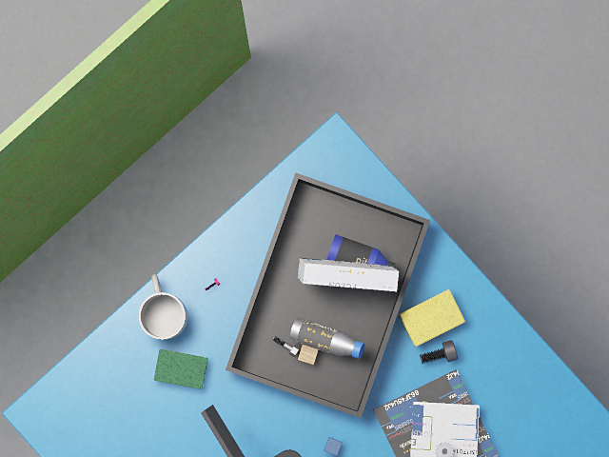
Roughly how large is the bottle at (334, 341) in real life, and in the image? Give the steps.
Physical span ≈ 13.6 cm
Opposite edges: (292, 328), (363, 351)
Span in pixels = sqrt((363 - 292)^2 + (351 - 328)^2) = 75 px
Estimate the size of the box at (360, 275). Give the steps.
Physical span ≈ 17.4 cm
Opposite edges: (299, 270), (396, 278)
Span in pixels = sqrt((396 - 299)^2 + (278 - 270)^2) = 97 px
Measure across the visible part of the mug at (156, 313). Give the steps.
Physical span ≈ 8.3 cm
Opposite edges: (142, 327), (174, 296)
Span in pixels = sqrt((174 - 142)^2 + (327 - 296)^2) = 45 px
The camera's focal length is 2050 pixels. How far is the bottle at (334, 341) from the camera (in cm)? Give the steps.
Distance = focal length * physical span / span in pixels = 2050 * 13.6 / 75 = 371.7 cm
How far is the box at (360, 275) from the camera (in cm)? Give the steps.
Distance = focal length * physical span / span in pixels = 2050 * 17.4 / 97 = 367.7 cm
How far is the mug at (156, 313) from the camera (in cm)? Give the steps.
Distance = focal length * physical span / span in pixels = 2050 * 8.3 / 45 = 378.1 cm
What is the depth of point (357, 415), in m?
3.699
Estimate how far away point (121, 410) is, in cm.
377.3
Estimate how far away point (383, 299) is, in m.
3.783
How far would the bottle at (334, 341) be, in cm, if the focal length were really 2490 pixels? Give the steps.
Distance = focal length * physical span / span in pixels = 2490 * 13.6 / 75 = 451.5 cm
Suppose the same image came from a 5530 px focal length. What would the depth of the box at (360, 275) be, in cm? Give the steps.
Distance = focal length * physical span / span in pixels = 5530 * 17.4 / 97 = 992.0 cm
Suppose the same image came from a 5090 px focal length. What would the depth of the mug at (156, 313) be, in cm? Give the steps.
Distance = focal length * physical span / span in pixels = 5090 * 8.3 / 45 = 938.8 cm
